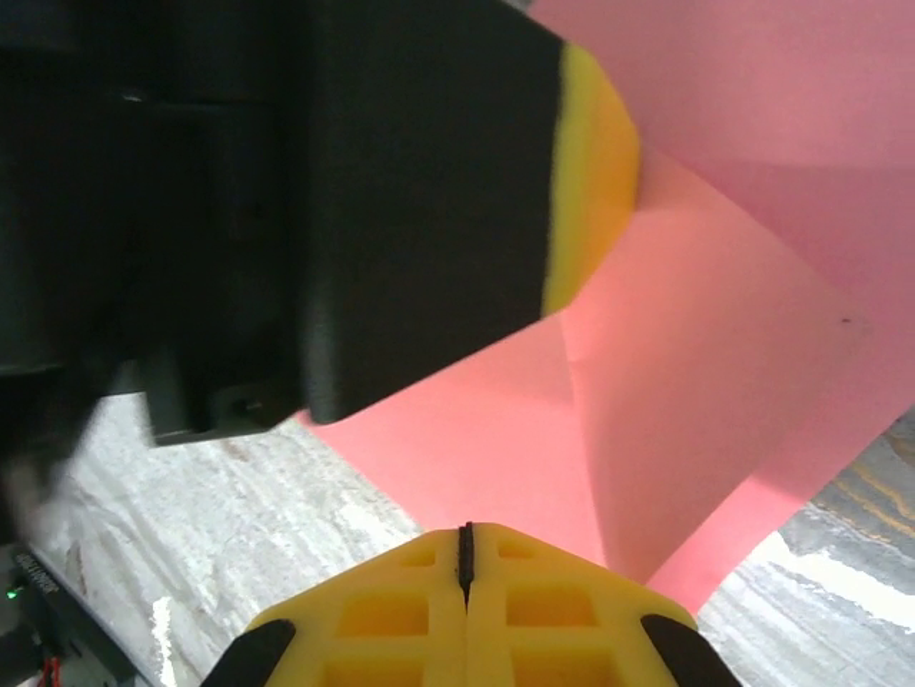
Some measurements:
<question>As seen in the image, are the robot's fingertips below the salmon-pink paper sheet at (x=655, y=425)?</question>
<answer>Yes.</answer>
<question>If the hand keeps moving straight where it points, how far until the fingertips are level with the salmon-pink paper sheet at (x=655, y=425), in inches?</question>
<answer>1.1 inches.</answer>
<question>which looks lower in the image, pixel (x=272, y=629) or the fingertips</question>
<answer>Pixel (x=272, y=629).</answer>
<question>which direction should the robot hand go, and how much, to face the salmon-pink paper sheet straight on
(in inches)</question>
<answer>Right by 1.5 inches and up by 0.3 inches.</answer>
